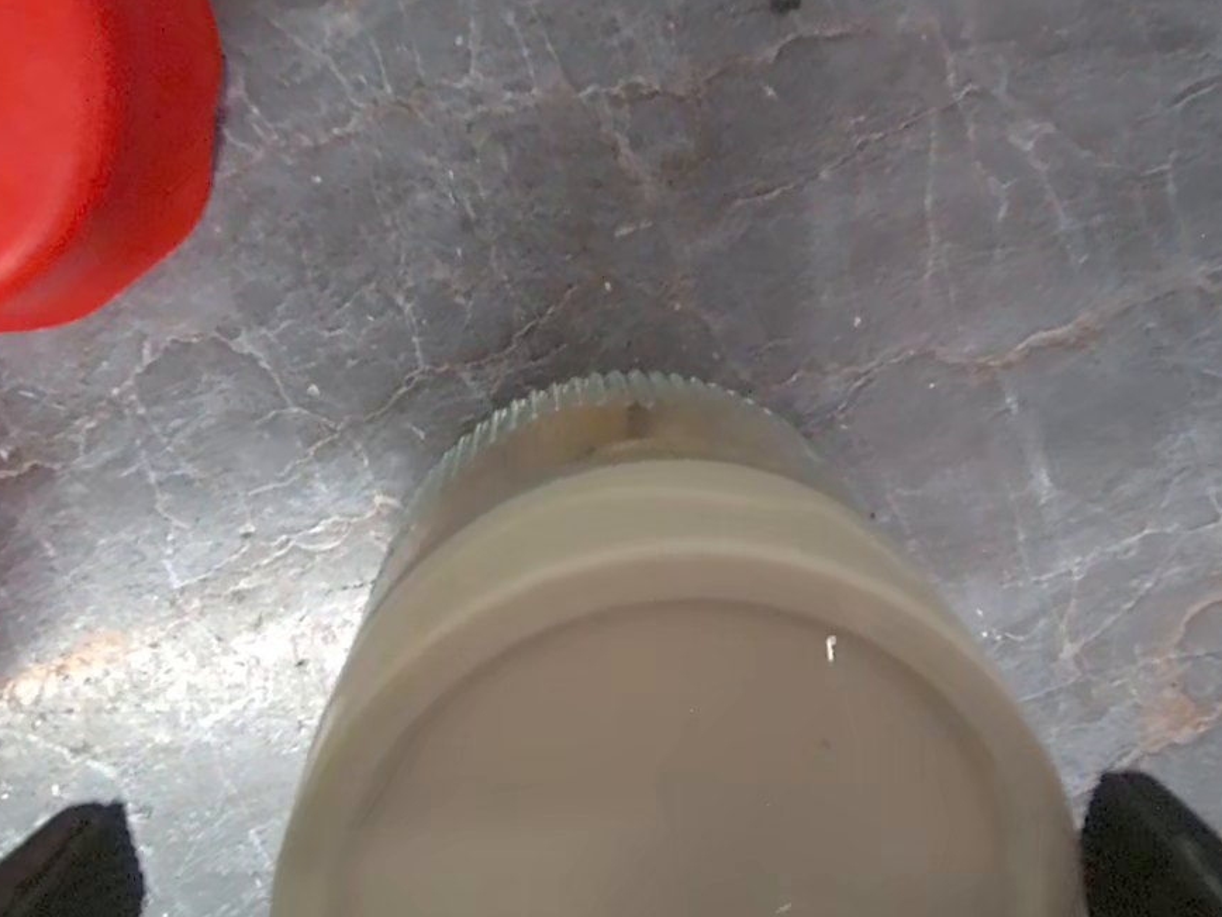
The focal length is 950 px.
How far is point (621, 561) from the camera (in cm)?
8.1
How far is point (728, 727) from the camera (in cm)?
8.4
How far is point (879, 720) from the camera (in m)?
0.08
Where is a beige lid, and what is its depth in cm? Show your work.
Position in the image: (680, 879)
Endpoints: (287, 836), (1070, 836)
Span in pixels = 1070 − 287 = 783 px
Real span ≈ 7.1 cm
Depth = focal length × real span ÷ span in pixels = 950 × 7.1 ÷ 783 = 8.6 cm
